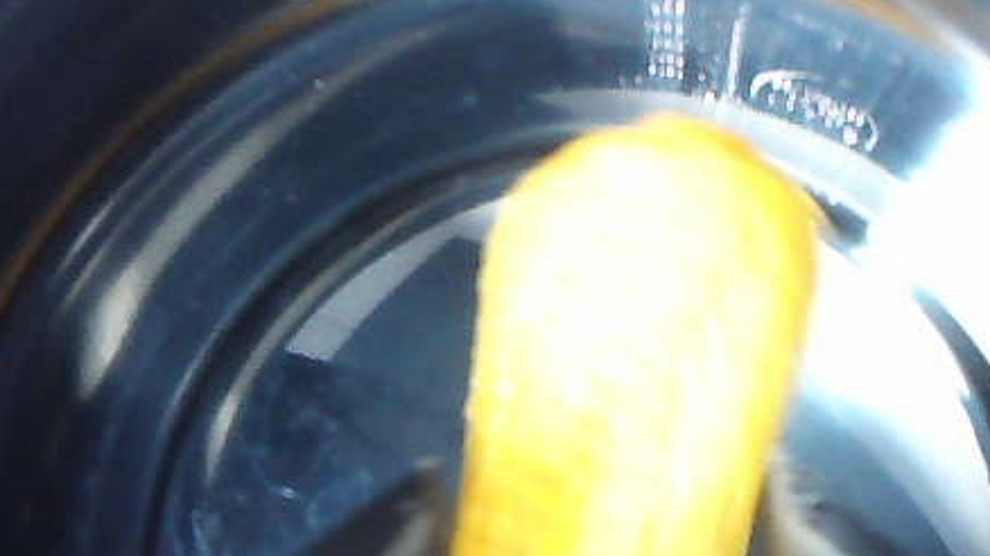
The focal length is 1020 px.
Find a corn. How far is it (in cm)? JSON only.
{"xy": [624, 478], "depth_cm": 10.7}
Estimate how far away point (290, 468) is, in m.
0.162
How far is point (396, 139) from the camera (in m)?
0.155
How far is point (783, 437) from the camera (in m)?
0.152
